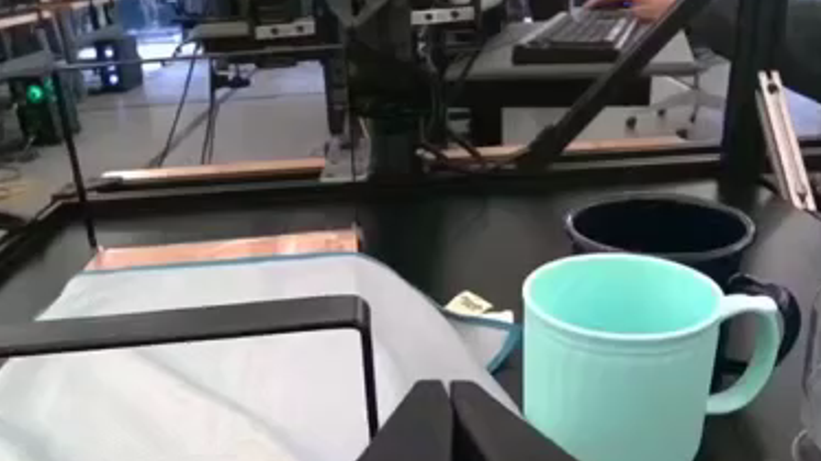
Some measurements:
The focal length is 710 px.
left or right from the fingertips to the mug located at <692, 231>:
right
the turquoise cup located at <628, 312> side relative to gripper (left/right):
right
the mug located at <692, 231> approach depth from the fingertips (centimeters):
30.4
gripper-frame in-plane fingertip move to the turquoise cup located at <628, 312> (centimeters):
10.8 right, 7.0 down
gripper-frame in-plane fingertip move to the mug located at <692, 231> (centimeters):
16.9 right, 5.1 down
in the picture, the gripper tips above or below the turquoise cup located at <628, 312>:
below
